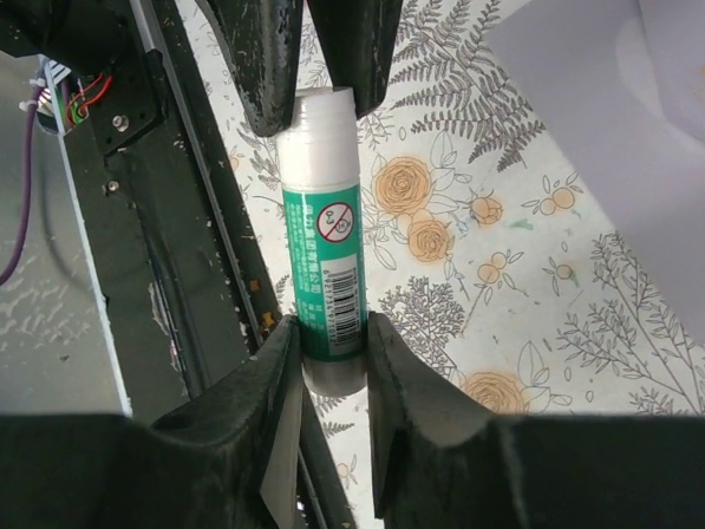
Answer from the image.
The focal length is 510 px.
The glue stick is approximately 0.7 inches in width.
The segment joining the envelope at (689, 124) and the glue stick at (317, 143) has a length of 10.0 inches.
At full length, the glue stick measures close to 3.1 inches.
